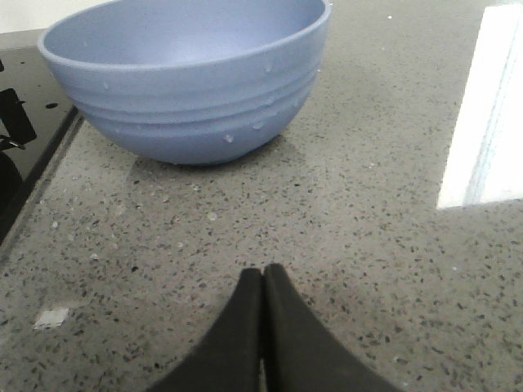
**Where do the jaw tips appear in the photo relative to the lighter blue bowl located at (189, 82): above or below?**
below

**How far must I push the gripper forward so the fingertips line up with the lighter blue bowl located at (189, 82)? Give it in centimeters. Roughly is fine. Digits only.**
7

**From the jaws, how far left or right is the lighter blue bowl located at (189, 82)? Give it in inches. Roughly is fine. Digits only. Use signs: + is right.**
-1

